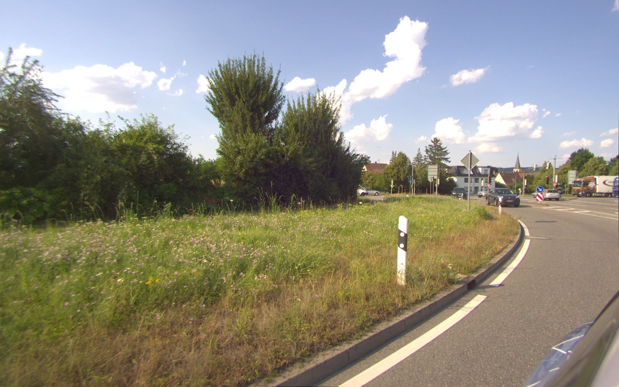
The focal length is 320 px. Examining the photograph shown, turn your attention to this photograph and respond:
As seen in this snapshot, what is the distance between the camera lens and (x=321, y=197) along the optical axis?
22556mm

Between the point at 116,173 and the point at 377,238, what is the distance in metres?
9.06

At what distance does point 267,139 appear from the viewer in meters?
20.0

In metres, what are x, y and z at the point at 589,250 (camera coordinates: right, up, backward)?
(7.08, -1.45, -7.97)

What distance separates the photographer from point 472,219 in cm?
1147

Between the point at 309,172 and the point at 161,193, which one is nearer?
the point at 161,193

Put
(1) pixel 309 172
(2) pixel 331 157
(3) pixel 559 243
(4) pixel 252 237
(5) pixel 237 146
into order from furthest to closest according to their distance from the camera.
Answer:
(2) pixel 331 157, (1) pixel 309 172, (5) pixel 237 146, (3) pixel 559 243, (4) pixel 252 237

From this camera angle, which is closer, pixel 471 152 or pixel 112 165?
pixel 112 165

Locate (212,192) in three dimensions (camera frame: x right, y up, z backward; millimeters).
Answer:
(-4637, -107, -16022)

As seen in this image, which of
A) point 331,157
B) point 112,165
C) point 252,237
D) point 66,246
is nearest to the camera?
point 66,246

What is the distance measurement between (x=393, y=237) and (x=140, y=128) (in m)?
11.8

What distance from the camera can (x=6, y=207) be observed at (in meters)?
9.48

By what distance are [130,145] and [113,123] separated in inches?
95.8

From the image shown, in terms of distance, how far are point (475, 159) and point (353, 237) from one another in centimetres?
1022

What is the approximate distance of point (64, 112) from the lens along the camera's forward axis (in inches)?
485

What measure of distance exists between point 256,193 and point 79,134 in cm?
801

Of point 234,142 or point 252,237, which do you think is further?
point 234,142

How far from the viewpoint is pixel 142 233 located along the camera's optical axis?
5.44 metres

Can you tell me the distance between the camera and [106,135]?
1356 centimetres

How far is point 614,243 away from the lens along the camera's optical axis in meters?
9.02

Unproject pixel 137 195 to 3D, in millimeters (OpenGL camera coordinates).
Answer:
(-6725, -206, -12817)

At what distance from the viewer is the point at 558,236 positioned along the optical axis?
10473 mm

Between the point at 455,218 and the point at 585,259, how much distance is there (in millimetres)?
3636
